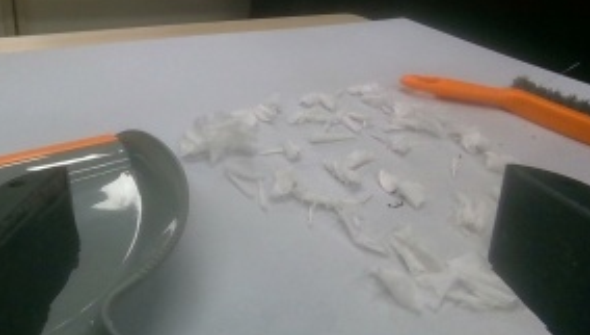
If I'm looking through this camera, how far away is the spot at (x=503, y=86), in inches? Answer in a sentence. Looking through the camera, the spot at (x=503, y=86) is about 20.6 inches away.
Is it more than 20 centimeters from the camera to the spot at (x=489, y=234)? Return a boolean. True
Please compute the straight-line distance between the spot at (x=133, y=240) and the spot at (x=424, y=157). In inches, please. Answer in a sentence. Measured point to point, the spot at (x=133, y=240) and the spot at (x=424, y=157) are 8.7 inches apart.
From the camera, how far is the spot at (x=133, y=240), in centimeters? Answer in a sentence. The spot at (x=133, y=240) lies at roughly 20.9 centimeters from the camera.
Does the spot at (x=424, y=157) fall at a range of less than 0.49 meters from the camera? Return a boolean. True
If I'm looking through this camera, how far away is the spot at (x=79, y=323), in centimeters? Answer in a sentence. The spot at (x=79, y=323) sits 16.3 centimeters from the camera.
